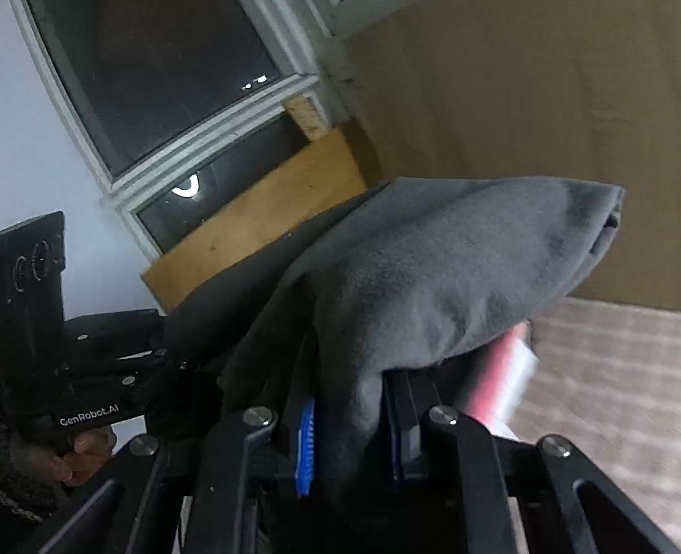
I'd like to know the distance between the grey garment at pixel [445, 278] and the point at [256, 430]. Roughly is fine.
Answer: 3 inches
I'd like to know the distance between the point at [285, 427] and the point at [541, 278]. Roughly is fine.
Answer: 4 inches
I'd like to know the distance between the point at [364, 455] and the point at [143, 461]. Roughly is fine.
Answer: 2 inches
I'd like to know the distance between the point at [525, 300] and the point at [317, 385]. Roughly is fine.
Answer: 3 inches
